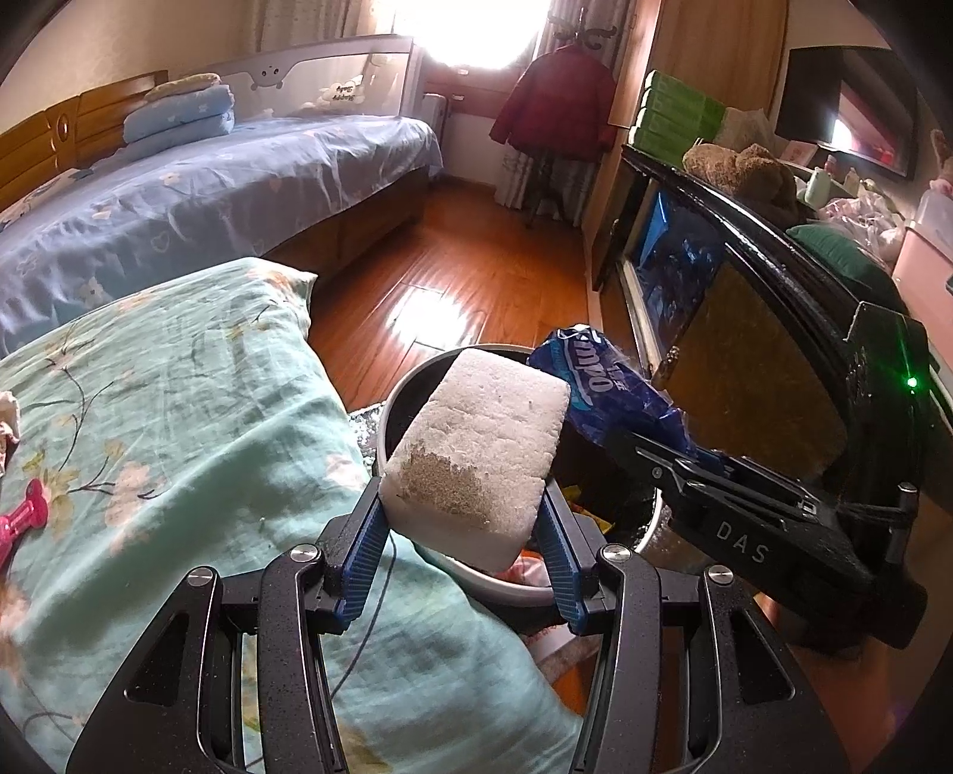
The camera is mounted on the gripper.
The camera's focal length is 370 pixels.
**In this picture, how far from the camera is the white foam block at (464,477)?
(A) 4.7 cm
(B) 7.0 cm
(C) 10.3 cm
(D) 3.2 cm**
(C) 10.3 cm

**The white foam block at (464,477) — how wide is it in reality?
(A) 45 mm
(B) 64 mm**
(A) 45 mm

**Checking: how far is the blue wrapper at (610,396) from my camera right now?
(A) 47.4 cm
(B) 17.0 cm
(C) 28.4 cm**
(B) 17.0 cm

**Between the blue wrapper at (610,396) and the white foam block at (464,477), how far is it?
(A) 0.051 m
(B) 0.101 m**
(B) 0.101 m

